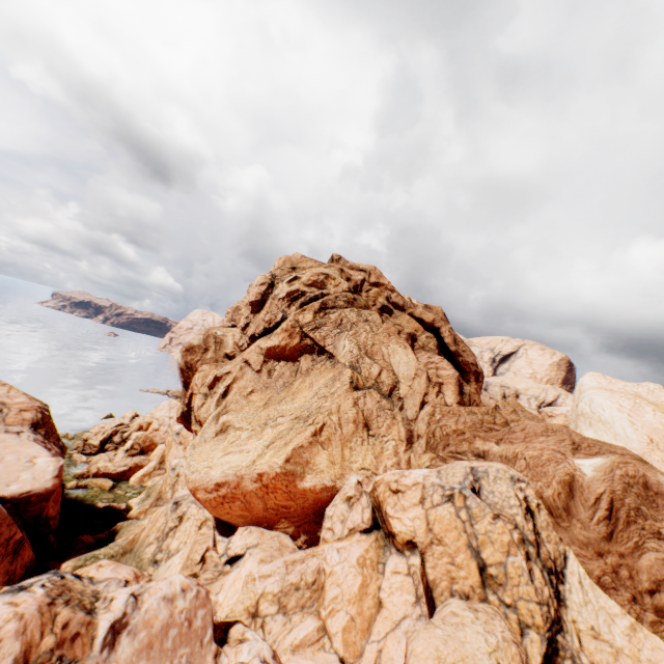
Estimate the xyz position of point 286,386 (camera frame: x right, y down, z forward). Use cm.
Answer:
(-403, 486, 2961)

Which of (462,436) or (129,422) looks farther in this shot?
(129,422)

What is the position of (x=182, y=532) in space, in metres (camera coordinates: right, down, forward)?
(-11.19, 14.98, 24.78)

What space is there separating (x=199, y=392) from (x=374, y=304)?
67.6ft

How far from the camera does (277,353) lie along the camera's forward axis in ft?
100

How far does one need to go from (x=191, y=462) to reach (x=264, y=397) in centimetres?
727

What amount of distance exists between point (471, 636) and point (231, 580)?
13.5 m

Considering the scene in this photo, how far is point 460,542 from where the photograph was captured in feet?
60.2

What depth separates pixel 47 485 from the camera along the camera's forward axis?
997 inches

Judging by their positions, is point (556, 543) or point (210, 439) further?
point (210, 439)

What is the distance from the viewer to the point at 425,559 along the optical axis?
18188 mm

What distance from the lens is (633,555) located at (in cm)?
1781

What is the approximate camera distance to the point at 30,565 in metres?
24.1

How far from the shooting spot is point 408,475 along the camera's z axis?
21.5 meters

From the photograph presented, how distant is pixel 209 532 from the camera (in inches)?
946

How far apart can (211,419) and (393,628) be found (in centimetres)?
1846

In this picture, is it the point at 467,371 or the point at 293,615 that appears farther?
the point at 467,371

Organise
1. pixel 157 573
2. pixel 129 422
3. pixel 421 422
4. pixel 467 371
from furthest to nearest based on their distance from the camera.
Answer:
pixel 129 422 > pixel 467 371 > pixel 421 422 > pixel 157 573

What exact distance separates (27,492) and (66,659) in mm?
19754

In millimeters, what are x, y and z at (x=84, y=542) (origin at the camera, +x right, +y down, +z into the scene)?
(-21381, 18154, 28688)

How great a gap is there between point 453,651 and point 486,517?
698cm

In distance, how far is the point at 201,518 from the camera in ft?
82.8

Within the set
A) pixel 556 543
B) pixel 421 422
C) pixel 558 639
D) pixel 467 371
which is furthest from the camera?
pixel 467 371
